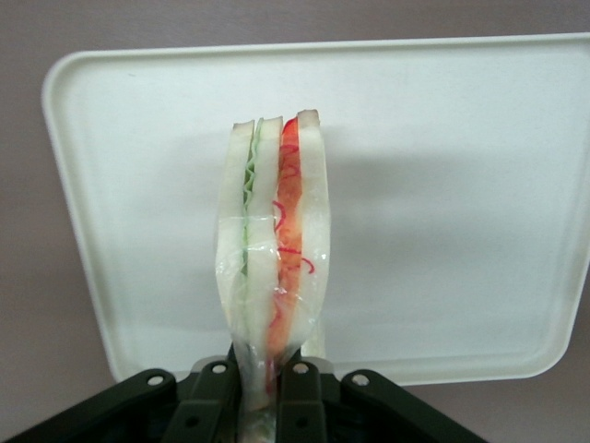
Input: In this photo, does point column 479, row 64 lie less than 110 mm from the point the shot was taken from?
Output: no
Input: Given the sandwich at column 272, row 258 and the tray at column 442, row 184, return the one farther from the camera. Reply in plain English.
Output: Depth comparison of the sandwich at column 272, row 258 and the tray at column 442, row 184: the farther is the tray.
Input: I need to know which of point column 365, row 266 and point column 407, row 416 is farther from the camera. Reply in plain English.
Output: Of point column 365, row 266 and point column 407, row 416, the one farther from the camera is point column 365, row 266.
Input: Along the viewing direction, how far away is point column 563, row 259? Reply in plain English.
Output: Point column 563, row 259 is at a depth of 280 mm.
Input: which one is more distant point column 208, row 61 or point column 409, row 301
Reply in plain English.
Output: Looking at point column 208, row 61 and point column 409, row 301, the one further back is point column 409, row 301.
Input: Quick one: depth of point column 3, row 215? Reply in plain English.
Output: The distance from the camera to point column 3, row 215 comes out to 258 mm.
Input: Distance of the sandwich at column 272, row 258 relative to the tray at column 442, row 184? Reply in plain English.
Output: Taking depth into account, the tray at column 442, row 184 and the sandwich at column 272, row 258 are 172 mm apart.
